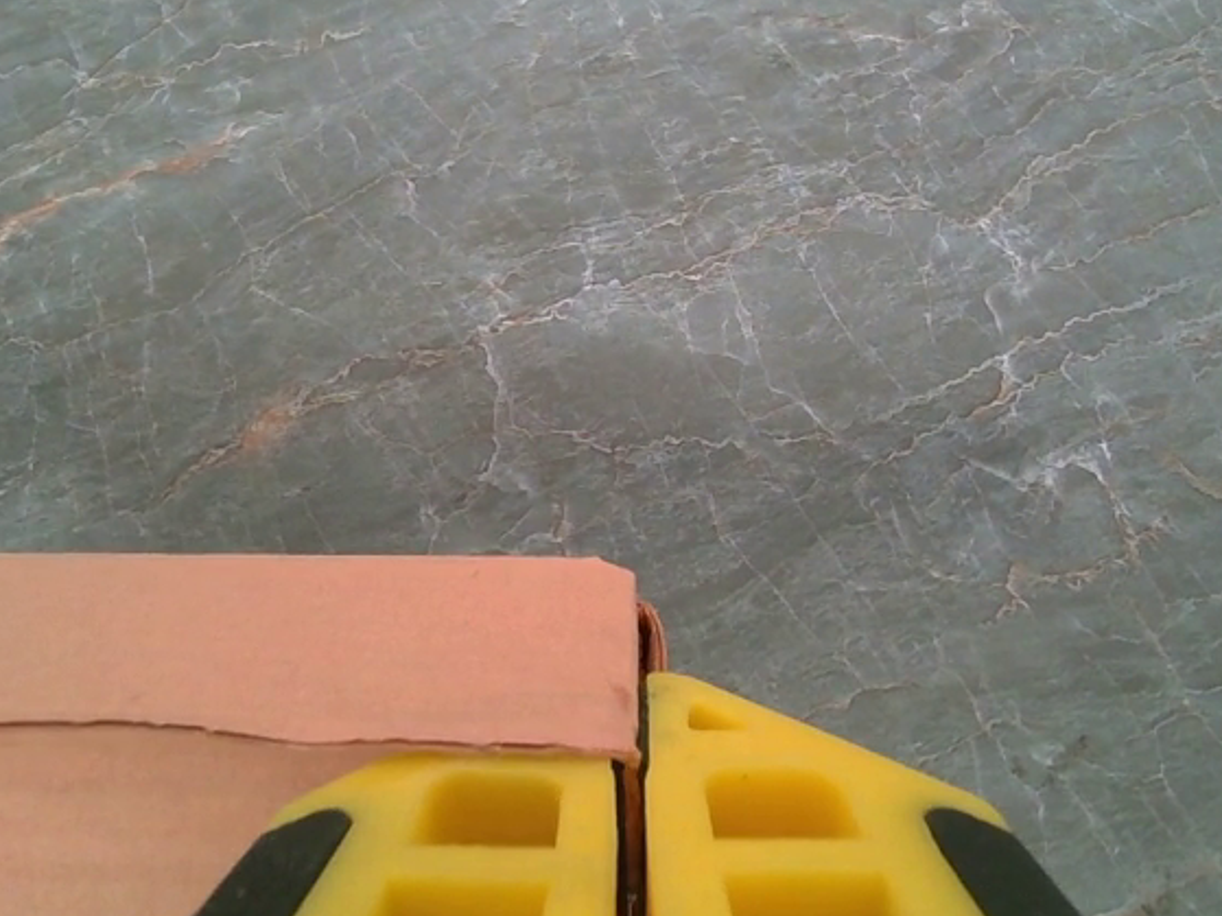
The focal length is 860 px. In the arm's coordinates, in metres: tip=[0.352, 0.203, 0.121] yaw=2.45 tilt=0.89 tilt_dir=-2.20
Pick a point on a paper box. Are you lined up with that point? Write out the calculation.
Paper box: at (276, 654)
Going straight down, the gripper lands at: (670, 754)
Gap right in the picture ~ -0.039 m
Gap up in the picture ~ 0.006 m
Picture right, in the arm's axes = (cos(yaw), sin(yaw)) = (cos(2.45), sin(2.45)) = (-0.770, 0.638)
Picture up, in the arm's axes = (-sin(yaw), cos(yaw)) = (-0.638, -0.770)
Move = gap right * picture right + gap up * picture up = -0.039 * (-0.770, 0.638) + 0.006 * (-0.638, -0.770) = (0.026, -0.030) m
New position = tip + move = (0.352, 0.203) + (0.026, -0.030) = (0.378, 0.173) m
Length of the move = sqrt(0.026**2 + (-0.030)**2) = 0.040 m
Lined up (within 0.02 m)? 0.040 >= 0.02, so no
